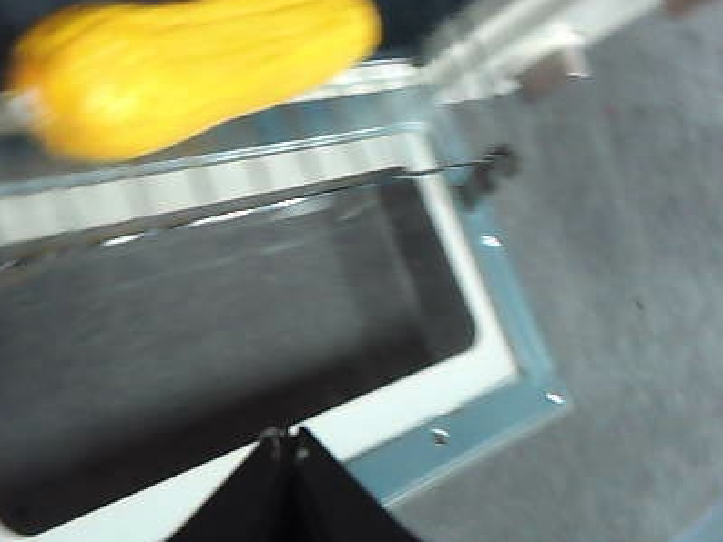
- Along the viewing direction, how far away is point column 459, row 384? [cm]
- About 39.2 cm
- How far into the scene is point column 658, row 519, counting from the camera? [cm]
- About 48.6 cm
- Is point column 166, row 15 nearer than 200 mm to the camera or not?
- Nope
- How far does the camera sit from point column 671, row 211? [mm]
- About 584 mm
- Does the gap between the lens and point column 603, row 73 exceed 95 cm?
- Nope
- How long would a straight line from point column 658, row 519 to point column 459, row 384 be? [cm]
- About 17.7 cm
